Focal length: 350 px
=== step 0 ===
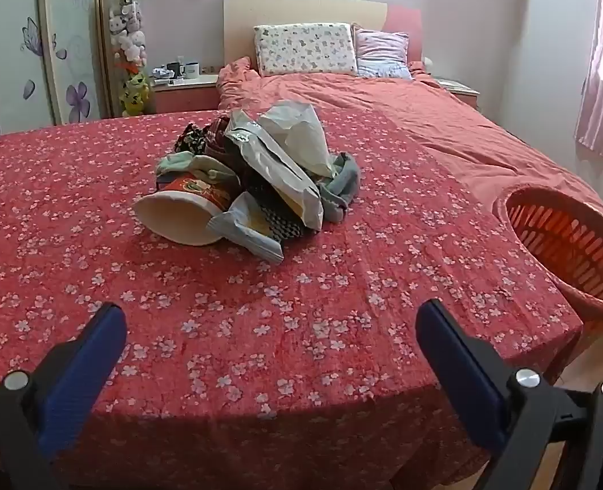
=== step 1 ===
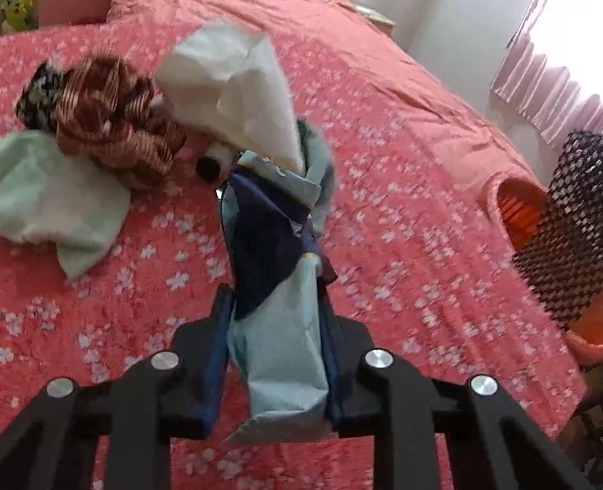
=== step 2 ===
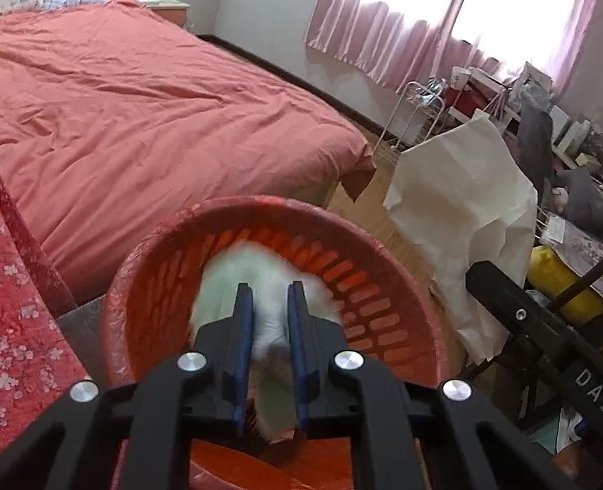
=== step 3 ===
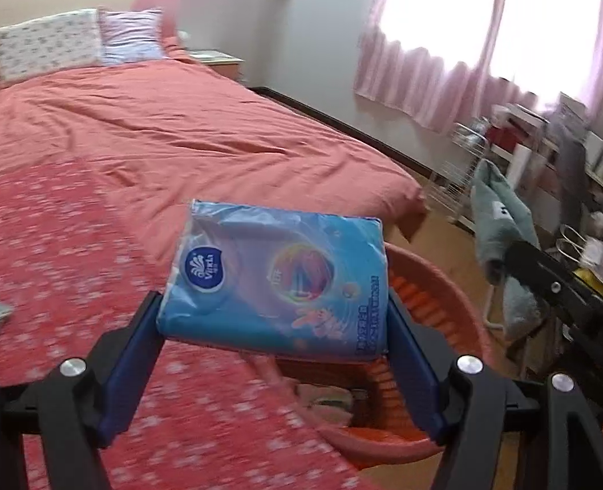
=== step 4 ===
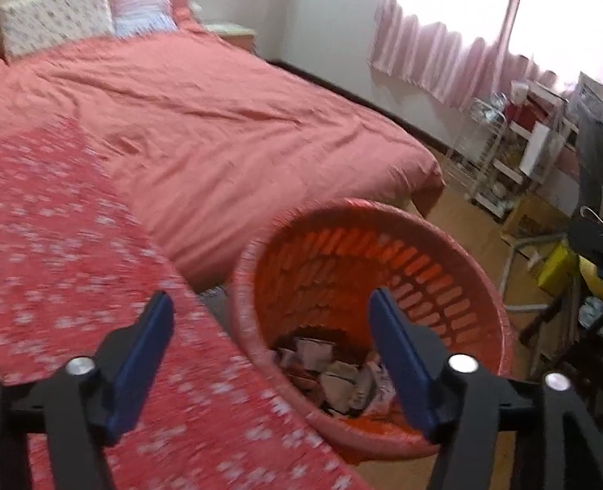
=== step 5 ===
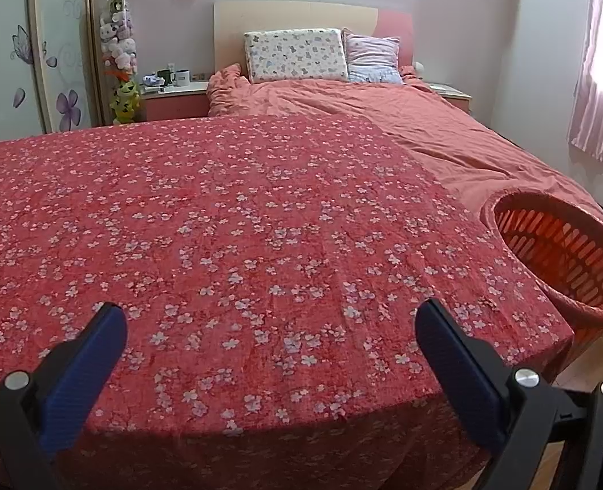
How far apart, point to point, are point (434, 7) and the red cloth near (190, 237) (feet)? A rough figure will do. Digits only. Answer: 9
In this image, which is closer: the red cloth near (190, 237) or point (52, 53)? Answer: red cloth near (190, 237)
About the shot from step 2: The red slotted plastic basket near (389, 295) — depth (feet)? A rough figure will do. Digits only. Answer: 1
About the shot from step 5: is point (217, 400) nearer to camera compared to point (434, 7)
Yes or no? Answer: yes
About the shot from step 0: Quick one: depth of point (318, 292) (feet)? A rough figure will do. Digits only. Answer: 1
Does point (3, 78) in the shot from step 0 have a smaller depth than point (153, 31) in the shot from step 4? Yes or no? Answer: yes
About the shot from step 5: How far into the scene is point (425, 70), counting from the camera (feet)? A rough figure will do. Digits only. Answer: 8
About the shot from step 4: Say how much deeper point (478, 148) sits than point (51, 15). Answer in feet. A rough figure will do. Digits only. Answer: 3
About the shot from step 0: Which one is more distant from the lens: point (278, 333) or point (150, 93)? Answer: point (150, 93)
